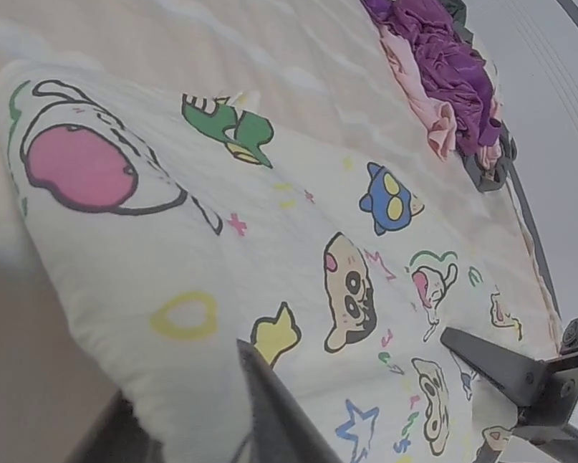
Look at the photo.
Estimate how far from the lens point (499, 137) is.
Around 0.666 m
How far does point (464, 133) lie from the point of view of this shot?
Around 0.531 m
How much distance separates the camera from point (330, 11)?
Around 0.377 m
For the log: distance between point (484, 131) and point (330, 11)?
Around 0.319 m
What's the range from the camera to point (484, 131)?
Around 0.545 m
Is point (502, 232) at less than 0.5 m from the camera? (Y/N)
N
